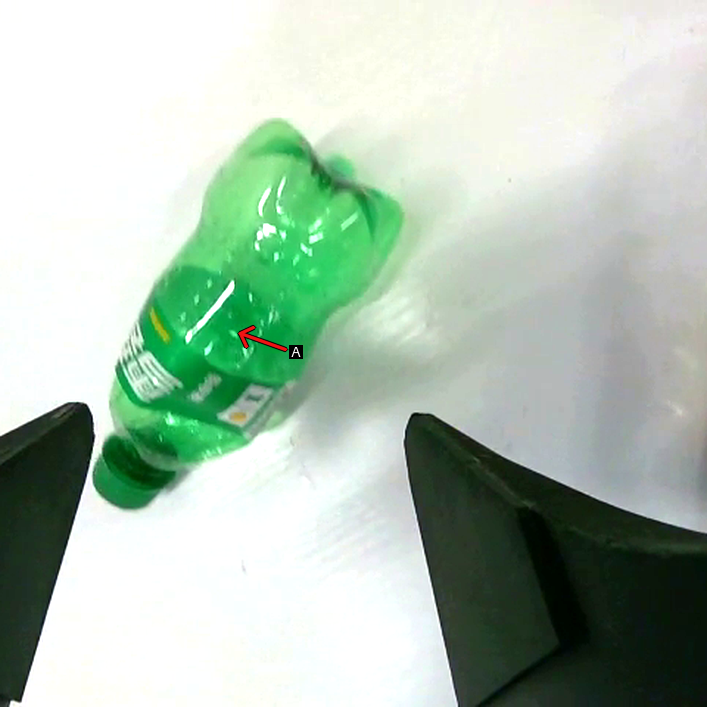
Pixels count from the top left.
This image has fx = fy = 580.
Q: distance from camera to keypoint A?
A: 176 millimetres.
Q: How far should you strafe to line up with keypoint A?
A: Left 3 millimetres.
